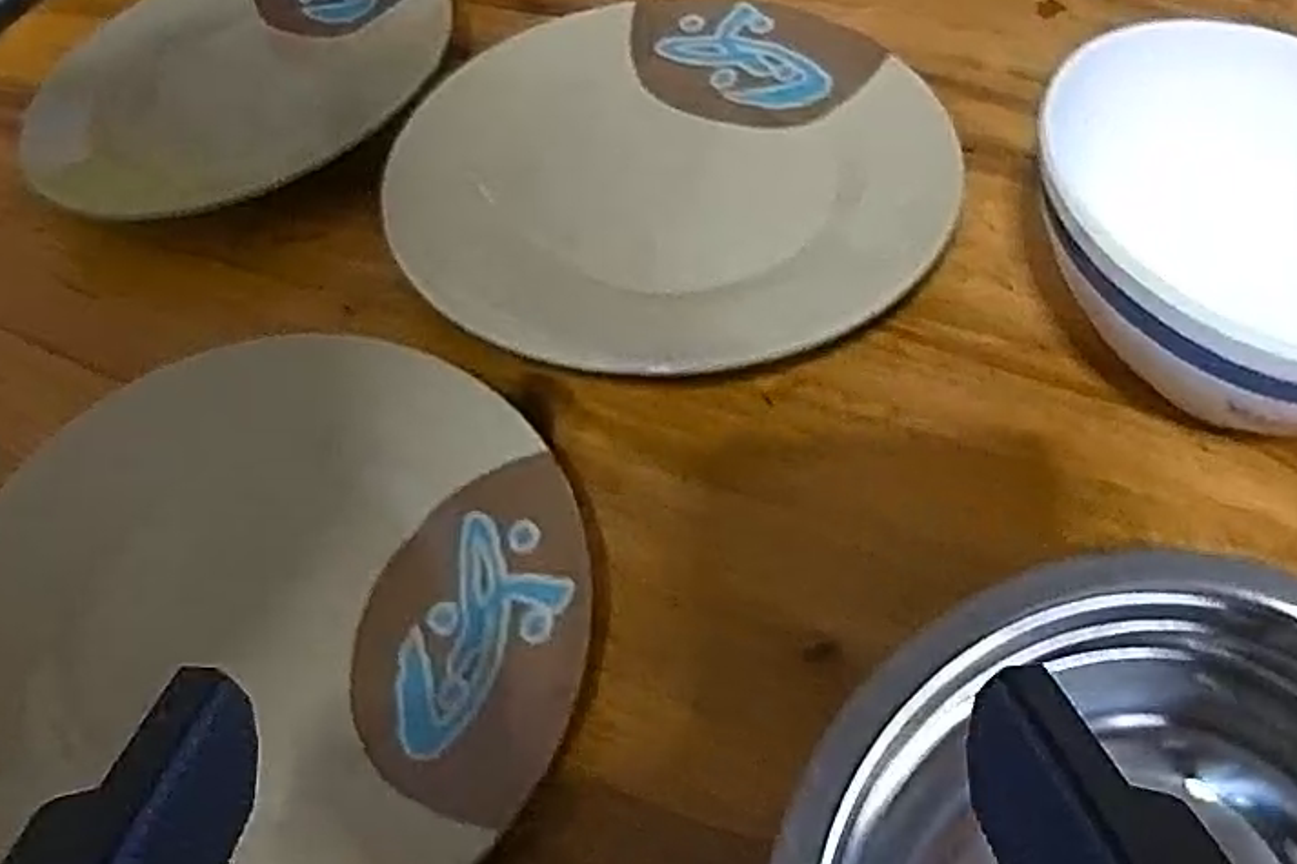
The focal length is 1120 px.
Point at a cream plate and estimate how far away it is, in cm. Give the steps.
Position in the image: (652, 186)
Edges: (385, 202), (962, 170)
Size in pixels = sqrt((962 - 385)^2 + (202 - 170)^2) = 578 px
Real size ≈ 14.9 cm
Depth = focal length * real size / size in pixels = 1120 * 14.9 / 578 = 28.9 cm
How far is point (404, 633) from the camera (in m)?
0.221
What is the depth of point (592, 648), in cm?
21.9
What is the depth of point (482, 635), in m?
0.213
